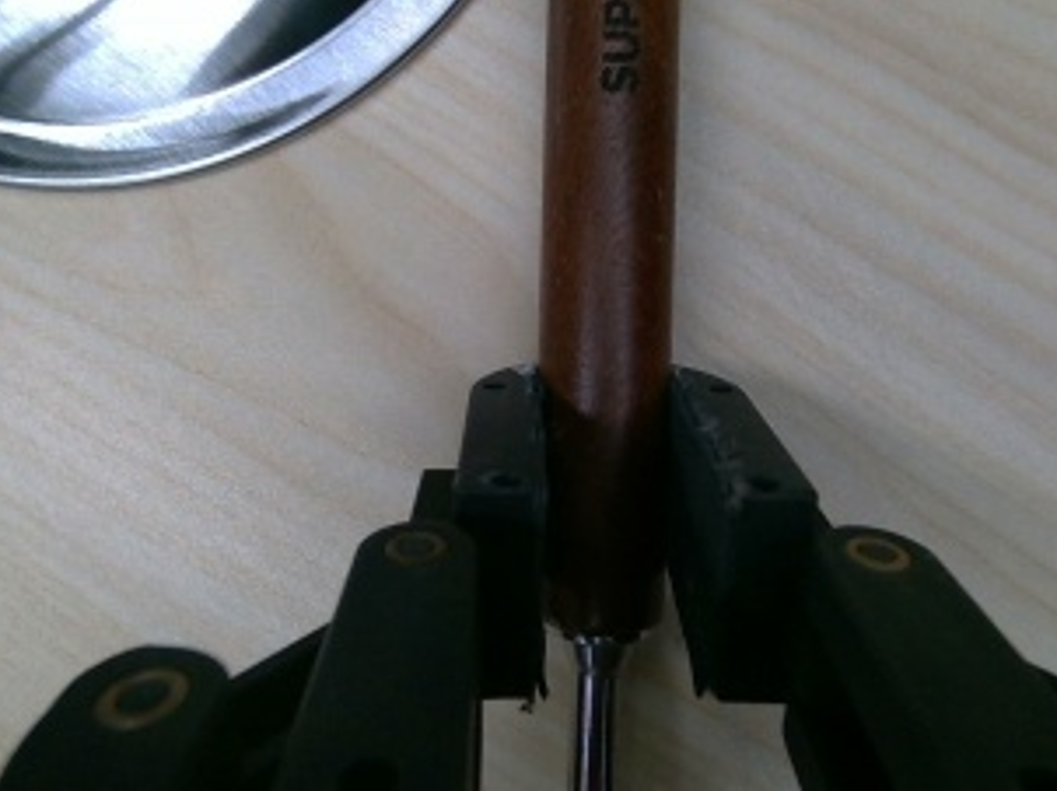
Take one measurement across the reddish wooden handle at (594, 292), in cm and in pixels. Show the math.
True size ≈ 1.4 cm
Opposite edges: (544, 291), (670, 295)
Apparent size = √((670 − 544)² + (295 − 291)²) = 126 px
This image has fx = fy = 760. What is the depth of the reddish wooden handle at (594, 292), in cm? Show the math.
Depth = focal length × true size ÷ apparent size = 760 × 1.4 ÷ 126 = 8.4 cm
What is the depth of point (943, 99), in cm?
11.0
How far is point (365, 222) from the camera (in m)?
0.11
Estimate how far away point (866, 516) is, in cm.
11.0
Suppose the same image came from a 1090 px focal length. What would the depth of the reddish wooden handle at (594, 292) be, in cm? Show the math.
Depth = focal length × true size ÷ apparent size = 1090 × 1.4 ÷ 126 = 12.1 cm
